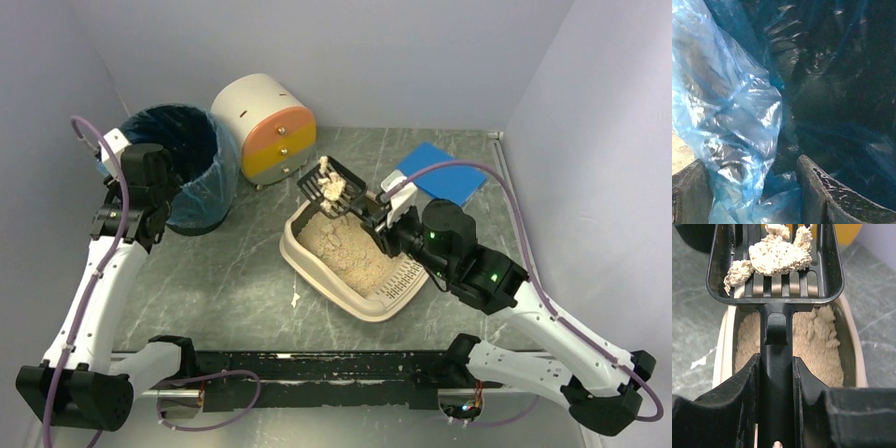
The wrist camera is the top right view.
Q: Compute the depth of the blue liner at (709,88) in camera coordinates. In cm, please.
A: 12 cm.
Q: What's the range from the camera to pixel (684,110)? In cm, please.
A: 12 cm.
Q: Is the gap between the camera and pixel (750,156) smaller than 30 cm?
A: Yes.
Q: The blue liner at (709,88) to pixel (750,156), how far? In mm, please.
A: 36 mm.
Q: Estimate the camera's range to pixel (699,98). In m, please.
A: 0.12 m.
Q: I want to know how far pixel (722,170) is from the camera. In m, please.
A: 0.11 m.
